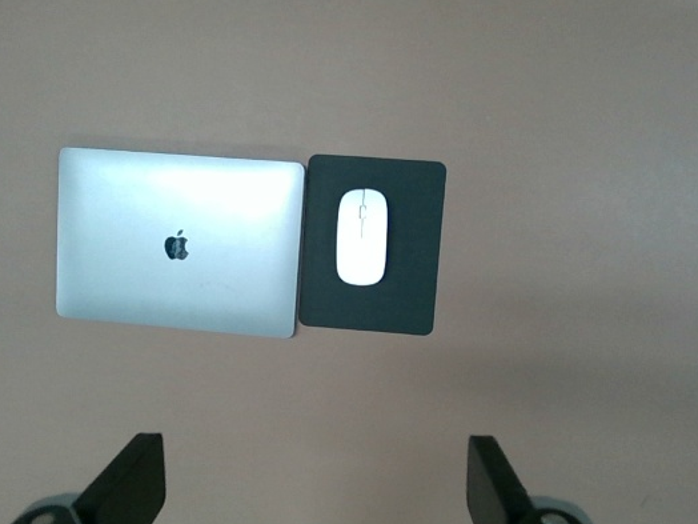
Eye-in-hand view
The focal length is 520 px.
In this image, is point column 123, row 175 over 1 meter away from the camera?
No
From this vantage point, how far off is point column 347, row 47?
It's about 0.606 meters away.
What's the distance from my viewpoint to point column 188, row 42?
Close to 0.615 meters.
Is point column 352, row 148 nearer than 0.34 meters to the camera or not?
No
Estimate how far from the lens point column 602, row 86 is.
It's about 0.595 meters away.
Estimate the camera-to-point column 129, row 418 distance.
Looks like 0.655 meters.
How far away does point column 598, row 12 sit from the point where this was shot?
Depth: 0.589 meters.
